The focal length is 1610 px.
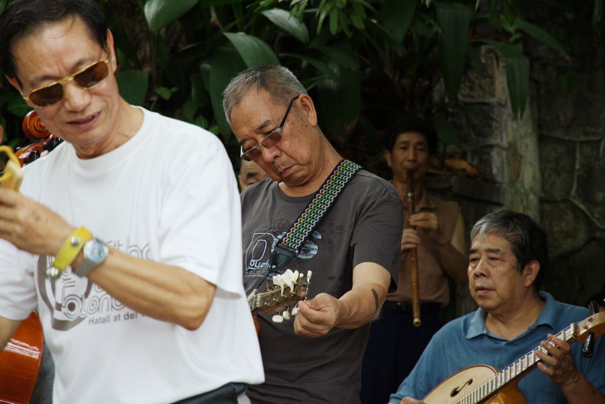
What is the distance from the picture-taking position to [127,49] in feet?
27.5

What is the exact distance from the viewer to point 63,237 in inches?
101

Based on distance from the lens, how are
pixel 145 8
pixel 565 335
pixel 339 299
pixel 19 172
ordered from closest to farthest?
pixel 19 172 → pixel 339 299 → pixel 565 335 → pixel 145 8

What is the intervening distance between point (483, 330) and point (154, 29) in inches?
86.9

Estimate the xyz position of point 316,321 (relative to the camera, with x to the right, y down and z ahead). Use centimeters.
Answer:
(3, 29, 386)

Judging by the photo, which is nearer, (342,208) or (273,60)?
(342,208)

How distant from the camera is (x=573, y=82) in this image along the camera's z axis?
10.2 m

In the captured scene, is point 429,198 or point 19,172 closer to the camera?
point 19,172

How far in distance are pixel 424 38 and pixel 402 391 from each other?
153 inches

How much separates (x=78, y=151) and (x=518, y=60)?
218 inches

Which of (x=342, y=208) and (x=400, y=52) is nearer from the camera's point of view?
(x=342, y=208)

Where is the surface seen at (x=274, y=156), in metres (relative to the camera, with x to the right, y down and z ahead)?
(-0.08, -0.14, 4.80)

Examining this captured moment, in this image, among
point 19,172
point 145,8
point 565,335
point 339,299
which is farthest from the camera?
point 145,8

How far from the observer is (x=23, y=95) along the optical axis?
10.5 ft

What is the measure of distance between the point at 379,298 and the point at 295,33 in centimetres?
350

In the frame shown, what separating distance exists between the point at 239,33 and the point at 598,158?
353 centimetres

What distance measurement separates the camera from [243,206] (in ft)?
16.9

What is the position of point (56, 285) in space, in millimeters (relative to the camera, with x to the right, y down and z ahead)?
(-478, 162, 3131)

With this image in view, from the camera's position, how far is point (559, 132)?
424 inches

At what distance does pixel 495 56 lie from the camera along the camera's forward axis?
978 cm

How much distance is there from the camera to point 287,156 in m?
4.78

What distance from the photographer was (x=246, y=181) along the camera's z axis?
783cm

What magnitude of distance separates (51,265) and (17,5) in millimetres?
536
